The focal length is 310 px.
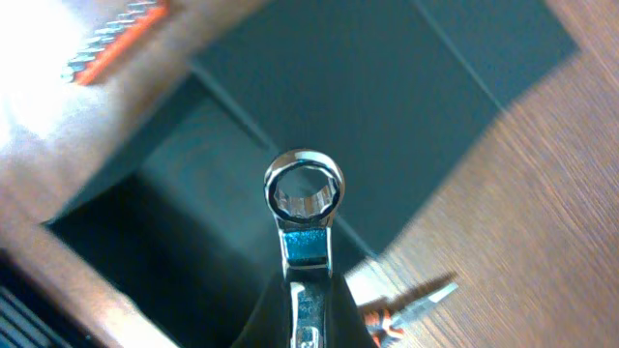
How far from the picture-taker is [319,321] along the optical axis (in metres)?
0.086

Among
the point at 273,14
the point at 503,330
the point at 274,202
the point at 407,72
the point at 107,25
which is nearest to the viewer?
the point at 274,202

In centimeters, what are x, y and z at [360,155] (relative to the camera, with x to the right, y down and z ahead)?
(4.2, -1.4, 24.4)

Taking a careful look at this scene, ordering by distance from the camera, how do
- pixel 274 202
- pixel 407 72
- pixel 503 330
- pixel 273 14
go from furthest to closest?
pixel 503 330 → pixel 407 72 → pixel 273 14 → pixel 274 202

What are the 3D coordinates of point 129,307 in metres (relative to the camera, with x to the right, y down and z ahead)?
(-0.205, 0.156, 0.359)

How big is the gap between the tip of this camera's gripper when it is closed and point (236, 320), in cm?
29.7

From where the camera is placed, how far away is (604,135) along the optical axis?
0.284 meters

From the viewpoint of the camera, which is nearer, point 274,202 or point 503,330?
point 274,202

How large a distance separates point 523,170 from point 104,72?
16.30 inches

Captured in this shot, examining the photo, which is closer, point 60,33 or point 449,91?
point 449,91

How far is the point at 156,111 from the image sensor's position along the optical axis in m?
0.236

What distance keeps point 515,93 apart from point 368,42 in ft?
0.470

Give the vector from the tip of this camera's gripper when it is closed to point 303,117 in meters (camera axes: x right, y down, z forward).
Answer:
(-0.002, -0.076, 0.140)

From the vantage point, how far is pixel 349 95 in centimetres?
24.9

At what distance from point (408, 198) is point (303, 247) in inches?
7.38

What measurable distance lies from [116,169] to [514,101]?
0.359 m

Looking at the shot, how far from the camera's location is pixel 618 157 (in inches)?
11.32

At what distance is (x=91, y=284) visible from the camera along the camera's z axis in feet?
1.166

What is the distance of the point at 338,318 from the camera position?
65mm

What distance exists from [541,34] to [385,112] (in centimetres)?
15.7

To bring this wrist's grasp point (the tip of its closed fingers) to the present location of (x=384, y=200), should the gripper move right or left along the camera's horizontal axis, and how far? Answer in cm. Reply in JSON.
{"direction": "right", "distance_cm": 6.1}

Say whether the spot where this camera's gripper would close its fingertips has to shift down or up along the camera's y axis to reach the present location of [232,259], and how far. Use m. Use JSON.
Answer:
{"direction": "down", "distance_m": 0.058}

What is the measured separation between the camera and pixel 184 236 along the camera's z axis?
33.3 cm

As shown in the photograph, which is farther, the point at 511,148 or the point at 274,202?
the point at 511,148

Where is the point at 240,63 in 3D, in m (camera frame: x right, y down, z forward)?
(-0.048, -0.080, 0.228)

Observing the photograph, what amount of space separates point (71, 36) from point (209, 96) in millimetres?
144

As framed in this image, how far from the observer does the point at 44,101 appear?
0.312 metres
